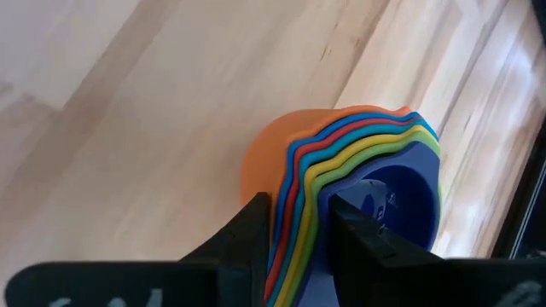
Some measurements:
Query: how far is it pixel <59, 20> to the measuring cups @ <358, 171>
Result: ~141 millimetres
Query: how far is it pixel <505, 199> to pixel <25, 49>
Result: ~551 millimetres
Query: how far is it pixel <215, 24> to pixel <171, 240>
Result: ~126 millimetres
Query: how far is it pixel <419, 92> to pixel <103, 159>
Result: ~266 millimetres
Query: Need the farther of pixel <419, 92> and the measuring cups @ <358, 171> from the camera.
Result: Farther: pixel <419, 92>
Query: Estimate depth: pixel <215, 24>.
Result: I'd say 156 millimetres.
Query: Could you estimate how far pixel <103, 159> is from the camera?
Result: Maybe 137 millimetres.
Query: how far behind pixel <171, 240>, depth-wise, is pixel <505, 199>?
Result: Close to 249 millimetres.
